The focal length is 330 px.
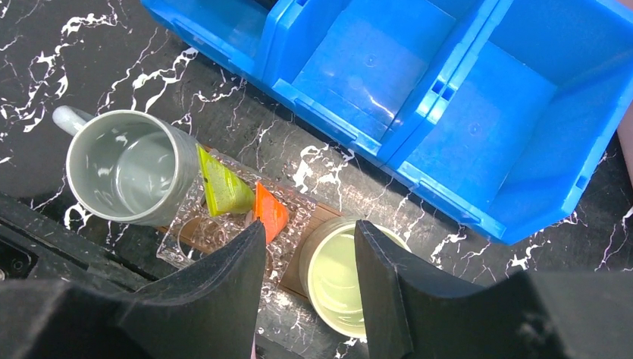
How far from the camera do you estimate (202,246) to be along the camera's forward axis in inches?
10.49

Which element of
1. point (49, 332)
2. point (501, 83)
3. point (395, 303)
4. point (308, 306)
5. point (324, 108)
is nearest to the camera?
point (49, 332)

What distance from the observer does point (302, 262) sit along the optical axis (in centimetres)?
30.3

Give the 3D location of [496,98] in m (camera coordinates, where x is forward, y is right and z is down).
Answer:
(0.408, 0.224, -0.101)

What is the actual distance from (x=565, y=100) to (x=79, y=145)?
50.4 cm

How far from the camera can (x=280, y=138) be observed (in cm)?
38.8

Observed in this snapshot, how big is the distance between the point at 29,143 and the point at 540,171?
1.852ft

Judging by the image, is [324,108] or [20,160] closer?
[324,108]

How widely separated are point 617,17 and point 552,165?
0.147 m

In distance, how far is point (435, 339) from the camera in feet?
0.185

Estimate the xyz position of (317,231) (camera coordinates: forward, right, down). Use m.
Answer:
(0.317, 0.001, 0.050)

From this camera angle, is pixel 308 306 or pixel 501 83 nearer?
pixel 308 306

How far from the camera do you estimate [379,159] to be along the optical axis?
1.092 feet

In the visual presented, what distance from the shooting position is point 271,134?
38.8cm

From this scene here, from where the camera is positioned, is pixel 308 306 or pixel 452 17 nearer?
pixel 308 306

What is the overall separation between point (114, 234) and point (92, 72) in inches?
7.55

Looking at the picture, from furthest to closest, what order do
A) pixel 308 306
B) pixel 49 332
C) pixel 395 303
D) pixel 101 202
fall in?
pixel 308 306, pixel 101 202, pixel 395 303, pixel 49 332

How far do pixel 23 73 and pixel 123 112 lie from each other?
8.88 inches

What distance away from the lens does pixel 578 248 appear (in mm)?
394

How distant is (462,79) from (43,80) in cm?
45.3

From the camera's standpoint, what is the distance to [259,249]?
5.14 inches

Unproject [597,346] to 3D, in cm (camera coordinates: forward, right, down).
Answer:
(3.0, 2.6, 1.5)

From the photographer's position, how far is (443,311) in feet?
0.161
